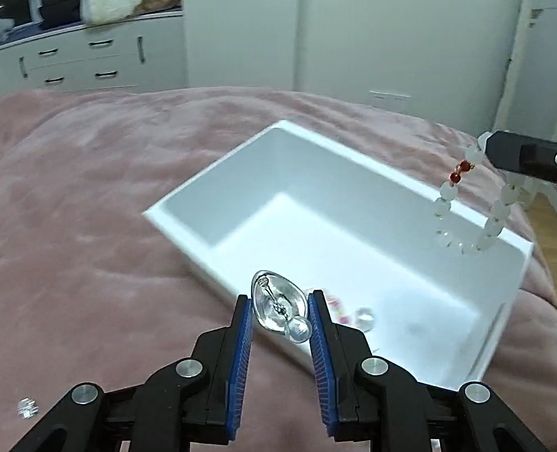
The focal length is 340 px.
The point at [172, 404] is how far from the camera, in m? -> Its depth is about 0.066 meters.
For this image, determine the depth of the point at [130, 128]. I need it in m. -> About 0.537 meters.
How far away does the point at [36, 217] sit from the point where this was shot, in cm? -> That's 38.3 centimeters.
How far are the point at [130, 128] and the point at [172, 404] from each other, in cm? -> roughly 56.6 centimeters
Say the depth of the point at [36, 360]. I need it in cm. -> The point at [36, 360] sits about 25.7 centimeters away.
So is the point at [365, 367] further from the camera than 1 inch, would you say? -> yes
